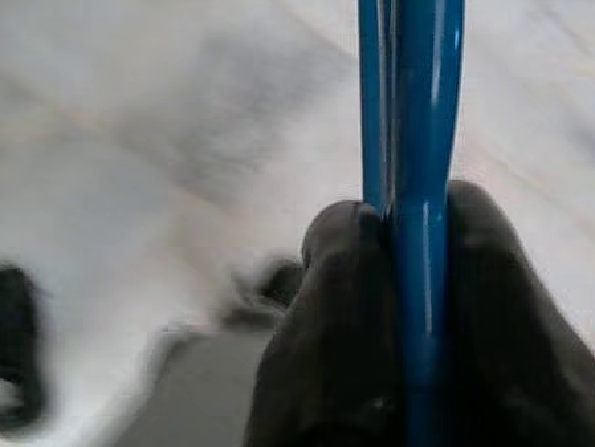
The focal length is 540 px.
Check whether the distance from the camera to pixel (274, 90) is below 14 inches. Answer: No.
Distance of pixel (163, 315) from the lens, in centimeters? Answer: 62.0 centimeters.
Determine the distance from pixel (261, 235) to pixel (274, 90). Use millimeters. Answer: 166 millimeters.
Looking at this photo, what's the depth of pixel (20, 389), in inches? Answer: 24.4 inches.
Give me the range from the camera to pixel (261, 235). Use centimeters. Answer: 62.0 centimeters.
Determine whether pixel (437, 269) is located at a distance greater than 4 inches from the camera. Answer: No.
